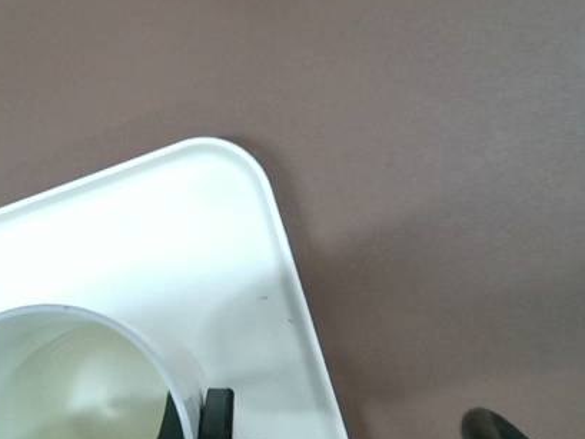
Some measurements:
Query: Please tell me whether the tray at [132, 228] or the point at [179, 413] is farther from the camera.
Result: The tray at [132, 228]
Query: is the point at [152, 312] closer than 12 centimetres to the camera
True or false?
Result: False
Query: I wonder if the point at [218, 362] is further away from the camera than the point at [82, 331]. True or false?
Result: True
Query: Quick check: how far is the point at [218, 362] from the point at [42, 52]? Roughly is fine. Don't use digits.
Result: Eighteen centimetres
Query: What's the range from the camera to the point at [42, 52]? Roughly is fine. Don't use digits.
Result: Twenty-eight centimetres
Query: Estimate depth: the point at [53, 245]. Roughly is fine. Don't use digits.
Result: Twenty-eight centimetres
